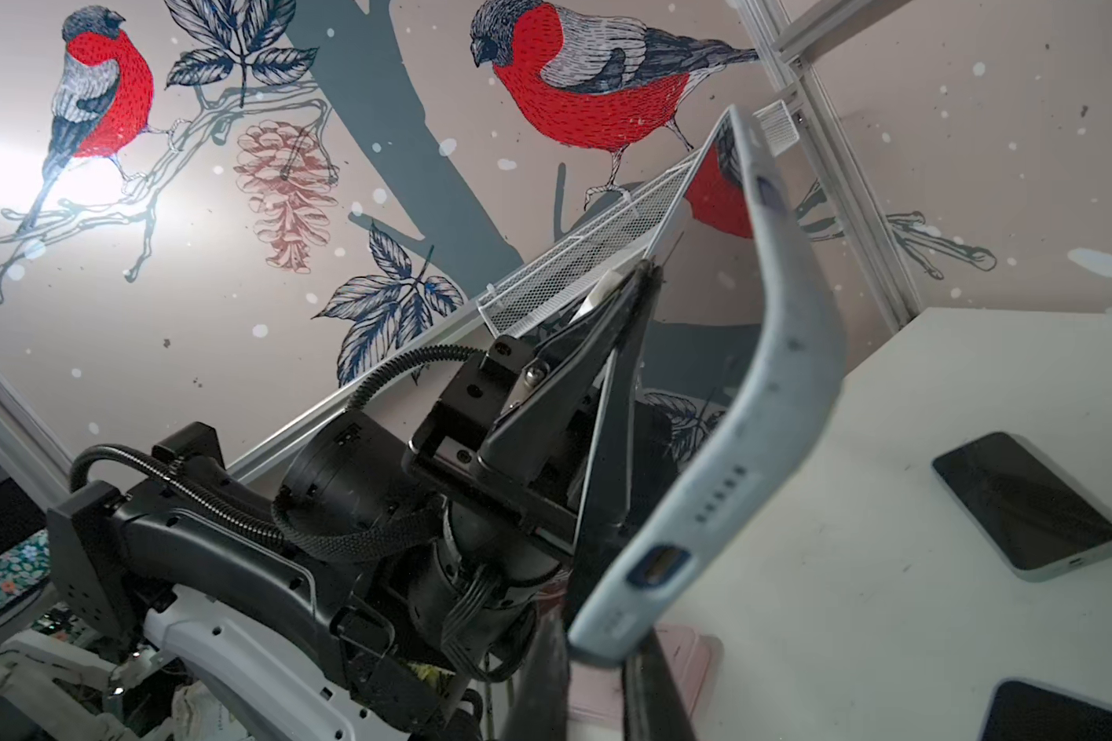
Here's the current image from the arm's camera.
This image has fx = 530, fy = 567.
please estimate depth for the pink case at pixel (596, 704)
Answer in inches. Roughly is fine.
Its depth is about 19 inches.
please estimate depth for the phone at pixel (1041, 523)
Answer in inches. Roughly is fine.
Its depth is about 16 inches.
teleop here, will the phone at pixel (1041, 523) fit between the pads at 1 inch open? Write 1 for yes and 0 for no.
0
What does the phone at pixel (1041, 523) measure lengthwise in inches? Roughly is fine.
Roughly 5 inches at its longest.
